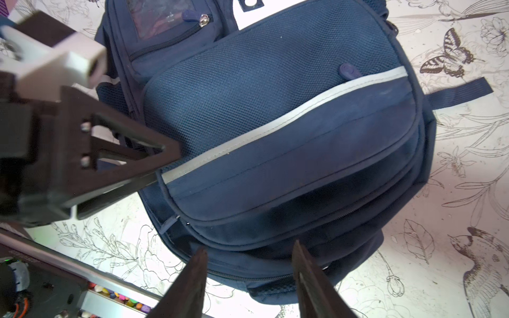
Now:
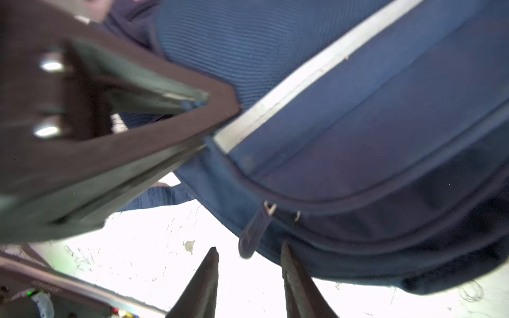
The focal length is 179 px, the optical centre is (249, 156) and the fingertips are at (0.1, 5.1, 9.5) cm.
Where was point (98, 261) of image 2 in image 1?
[82, 237]
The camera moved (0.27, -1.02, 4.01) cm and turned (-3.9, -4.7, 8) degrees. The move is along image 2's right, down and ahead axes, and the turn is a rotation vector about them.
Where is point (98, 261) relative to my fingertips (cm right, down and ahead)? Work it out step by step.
In image 1: (82, 237)
Lens distortion: small
With the camera's turn undone = (82, 237) rotated by (3.9, 4.7, -8) degrees = (122, 237)
Shift in x = 122 - 98 = 24 px
Pixels from centre = 122 - 249 = -127 px
Depth = (focal length * move right - pixels from centre * move ahead) / shift = (179 * 0.27 - (-127) * 4.01) / 24 = (48.33 - (-509.27)) / 24 = 557.6 / 24 = 23.2 cm
Right of the camera ~ -19.7 cm
Down from the camera ~ 12.7 cm
From the fingertips = (right, down, depth) - fingertips = (-19.7, 12.7, 23.2) - (0.1, 5.1, 9.5) = (-19.8, 7.6, 13.7) cm
Between the fingers? no
